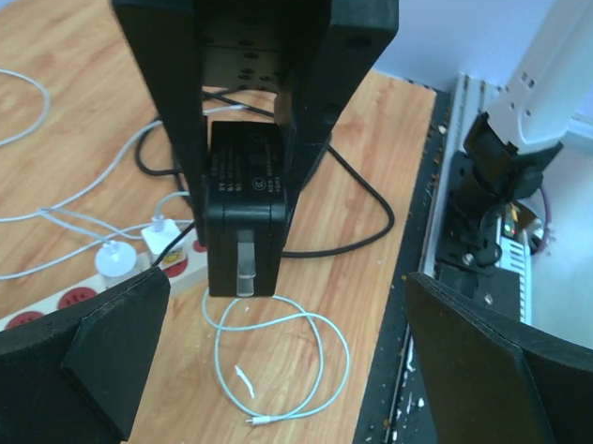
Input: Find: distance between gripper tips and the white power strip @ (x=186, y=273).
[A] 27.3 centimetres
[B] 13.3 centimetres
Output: [A] 27.3 centimetres
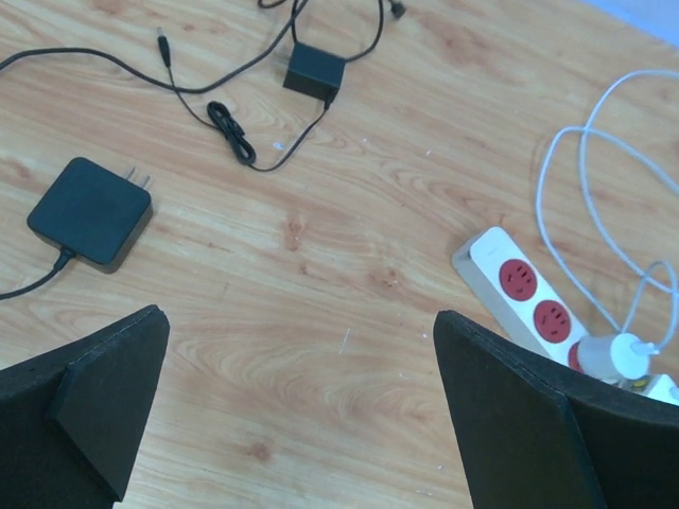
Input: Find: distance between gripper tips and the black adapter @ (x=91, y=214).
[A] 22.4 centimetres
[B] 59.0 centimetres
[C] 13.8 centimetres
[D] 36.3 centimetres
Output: [A] 22.4 centimetres
